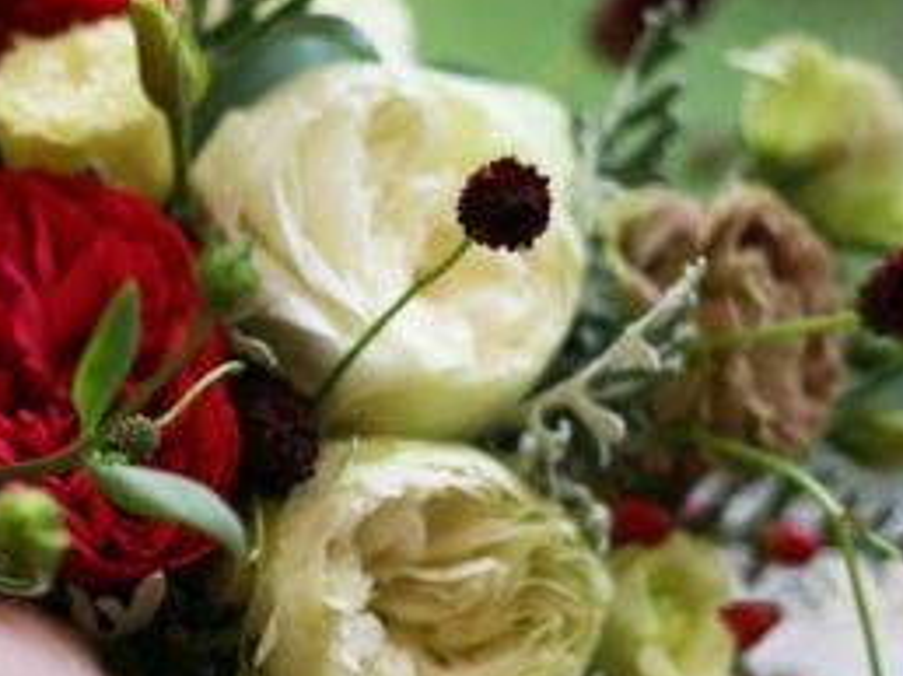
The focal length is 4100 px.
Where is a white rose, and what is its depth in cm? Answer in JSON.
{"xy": [386, 229], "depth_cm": 74.5}
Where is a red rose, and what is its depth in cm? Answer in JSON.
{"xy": [22, 338], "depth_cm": 71.1}
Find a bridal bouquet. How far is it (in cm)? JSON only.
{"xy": [194, 537], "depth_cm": 71.2}
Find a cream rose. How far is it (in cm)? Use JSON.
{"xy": [414, 628], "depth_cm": 73.0}
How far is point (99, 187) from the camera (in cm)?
73.8
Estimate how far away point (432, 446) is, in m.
0.736
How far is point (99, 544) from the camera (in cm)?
71.0
